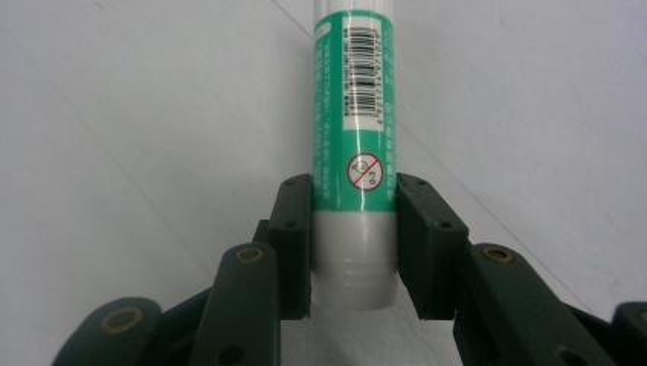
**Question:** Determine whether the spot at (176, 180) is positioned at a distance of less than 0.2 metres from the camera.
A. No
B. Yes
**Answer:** B. Yes

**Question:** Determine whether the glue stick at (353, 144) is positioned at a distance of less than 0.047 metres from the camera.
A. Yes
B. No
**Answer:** B. No

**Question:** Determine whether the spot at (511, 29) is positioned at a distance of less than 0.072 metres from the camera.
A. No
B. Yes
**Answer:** A. No

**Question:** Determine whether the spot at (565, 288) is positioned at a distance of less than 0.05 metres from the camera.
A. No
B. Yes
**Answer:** A. No

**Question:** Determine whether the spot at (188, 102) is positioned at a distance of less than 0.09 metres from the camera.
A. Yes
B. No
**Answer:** B. No

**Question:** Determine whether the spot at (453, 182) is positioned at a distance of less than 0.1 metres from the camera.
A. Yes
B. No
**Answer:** B. No

